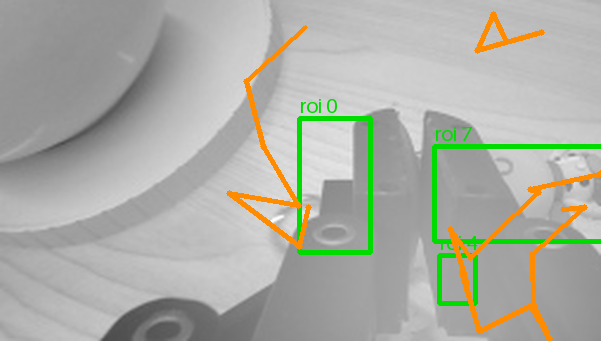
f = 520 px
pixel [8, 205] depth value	211 mm
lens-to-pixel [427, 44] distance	215 mm
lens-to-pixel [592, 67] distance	187 mm
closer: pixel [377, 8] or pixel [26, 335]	Pixel [26, 335]
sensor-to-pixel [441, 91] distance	201 mm
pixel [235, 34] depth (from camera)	227 mm
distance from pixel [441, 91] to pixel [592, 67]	60 mm
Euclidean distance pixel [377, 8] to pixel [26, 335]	189 mm
